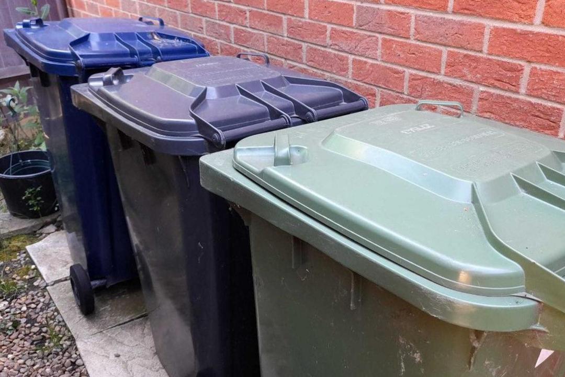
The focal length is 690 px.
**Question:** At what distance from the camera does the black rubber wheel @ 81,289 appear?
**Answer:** roughly 260 centimeters

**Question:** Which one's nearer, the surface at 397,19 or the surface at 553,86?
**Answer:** the surface at 553,86

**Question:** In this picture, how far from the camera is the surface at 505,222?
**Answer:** roughly 128 centimeters

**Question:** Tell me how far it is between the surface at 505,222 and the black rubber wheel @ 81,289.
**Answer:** roughly 186 centimeters

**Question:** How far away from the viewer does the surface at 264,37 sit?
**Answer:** roughly 259 centimeters

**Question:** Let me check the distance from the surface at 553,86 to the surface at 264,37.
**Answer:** roughly 120 centimeters

